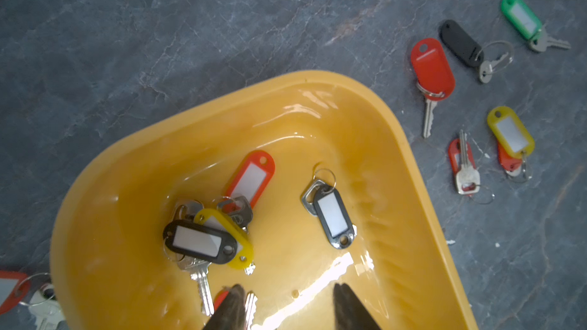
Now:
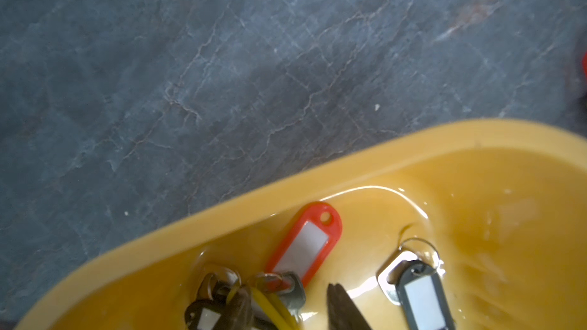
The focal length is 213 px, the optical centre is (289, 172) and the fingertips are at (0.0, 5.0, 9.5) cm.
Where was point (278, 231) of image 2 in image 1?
[230, 172]
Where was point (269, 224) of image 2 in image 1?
[223, 167]
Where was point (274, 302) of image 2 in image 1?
[229, 219]
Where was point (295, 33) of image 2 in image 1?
[233, 39]
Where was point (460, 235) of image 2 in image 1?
[348, 163]
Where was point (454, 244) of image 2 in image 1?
[347, 170]
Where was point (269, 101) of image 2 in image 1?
[218, 85]
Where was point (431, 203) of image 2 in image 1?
[329, 145]
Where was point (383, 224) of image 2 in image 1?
[302, 163]
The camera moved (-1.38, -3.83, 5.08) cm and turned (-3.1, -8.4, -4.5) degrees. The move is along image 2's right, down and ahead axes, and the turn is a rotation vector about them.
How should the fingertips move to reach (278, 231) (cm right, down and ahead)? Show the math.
In image 1: (230, 172)
Lens distortion: small
With the camera's turn undone = (230, 172) rotated by (3.1, 8.4, 4.5) degrees = (263, 157)
Disparity in y = 157 - 231 = -74 px
Pixels from centre = 157 - 172 = -15 px
Depth = (focal length * move down - pixels from centre * move ahead) / disparity = (213 * (-3.83) - (-15) * 5.08) / (-74) = (-815.79 - (-76.2)) / (-74) = -739.59 / (-74) = 10.0 cm
Right of the camera ~ -0.5 cm
Down from the camera ~ 2.6 cm
Offset = (right, down, depth) - fingertips = (-0.5, 2.6, 10.0) - (0.0, 5.0, 9.5) = (-0.5, -2.4, 0.5) cm
Is that point where the fingertips would close? no
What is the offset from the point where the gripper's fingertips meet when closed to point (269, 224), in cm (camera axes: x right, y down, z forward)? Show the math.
In image 1: (223, 167)
Lens distortion: small
With the camera's turn undone = (223, 167) rotated by (3.1, 8.4, 4.5) degrees = (257, 152)
Disparity in y = 152 - 224 = -72 px
Pixels from centre = 152 - 172 = -20 px
Depth = (focal length * move down - pixels from centre * move ahead) / disparity = (213 * (-3.83) - (-20) * 5.08) / (-72) = (-815.79 - (-101.6)) / (-72) = -714.19 / (-72) = 9.9 cm
Right of the camera = (x - centre x) * depth / focal length = (269 - 289) * 9.9 / 213 = -0.9 cm
Down from the camera = (y - centre y) * depth / focal length = (224 - 172) * 9.9 / 213 = 2.4 cm
Offset = (right, down, depth) - fingertips = (-0.9, 2.4, 9.9) - (0.0, 5.0, 9.5) = (-0.9, -2.6, 0.4) cm
Is that point where the fingertips would close? no
